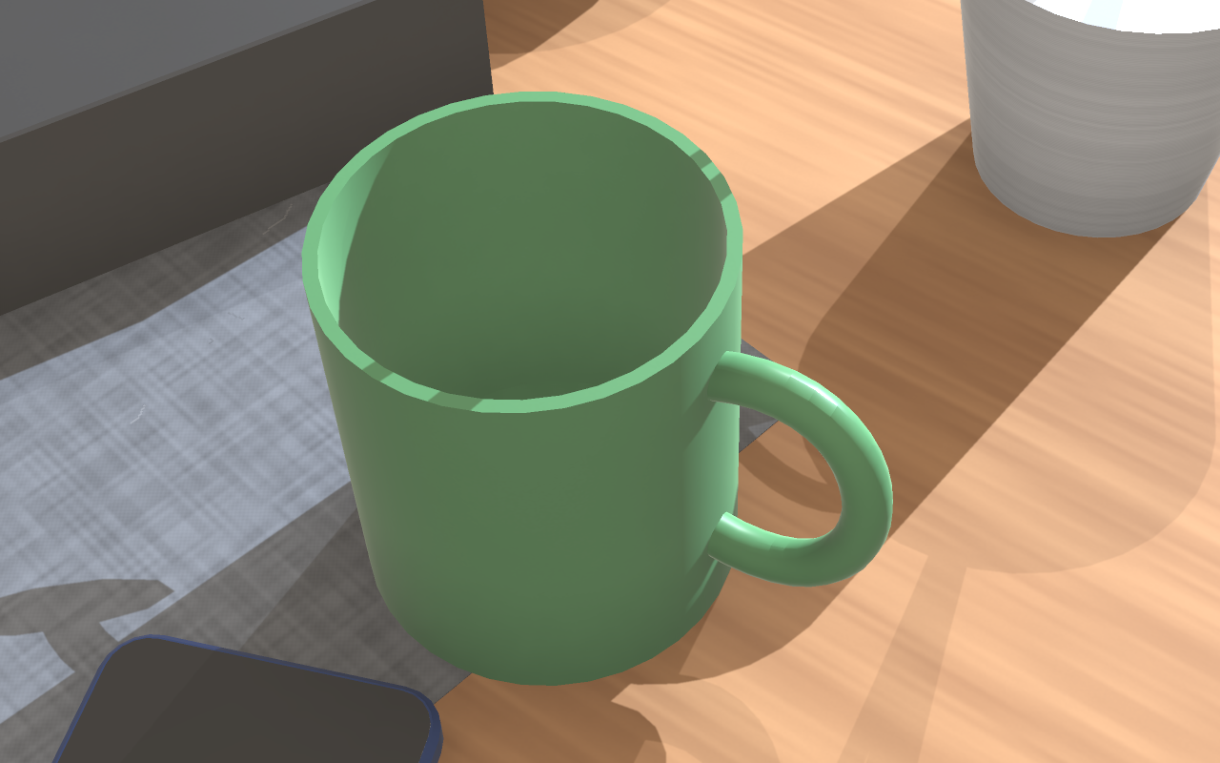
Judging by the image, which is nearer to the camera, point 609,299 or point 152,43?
point 609,299

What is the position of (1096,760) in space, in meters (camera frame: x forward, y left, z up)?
(0.395, -0.100, -0.078)

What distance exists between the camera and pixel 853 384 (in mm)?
461

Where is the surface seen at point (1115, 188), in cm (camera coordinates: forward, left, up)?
(47.0, -12.3, 4.7)

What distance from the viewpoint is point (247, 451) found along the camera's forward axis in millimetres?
455

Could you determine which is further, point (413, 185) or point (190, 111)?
point (190, 111)

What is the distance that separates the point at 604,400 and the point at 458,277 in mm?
93

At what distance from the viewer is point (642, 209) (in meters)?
0.404

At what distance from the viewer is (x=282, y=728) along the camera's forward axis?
0.398m

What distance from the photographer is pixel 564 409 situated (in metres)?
0.340

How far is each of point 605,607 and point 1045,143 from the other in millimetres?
164

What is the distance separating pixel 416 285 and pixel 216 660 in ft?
0.296

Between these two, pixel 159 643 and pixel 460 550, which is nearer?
pixel 460 550

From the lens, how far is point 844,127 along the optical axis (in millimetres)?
517

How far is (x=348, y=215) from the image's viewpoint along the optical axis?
0.383 metres

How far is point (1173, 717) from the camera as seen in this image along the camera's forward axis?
0.401 meters

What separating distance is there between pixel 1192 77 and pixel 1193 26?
0.054ft
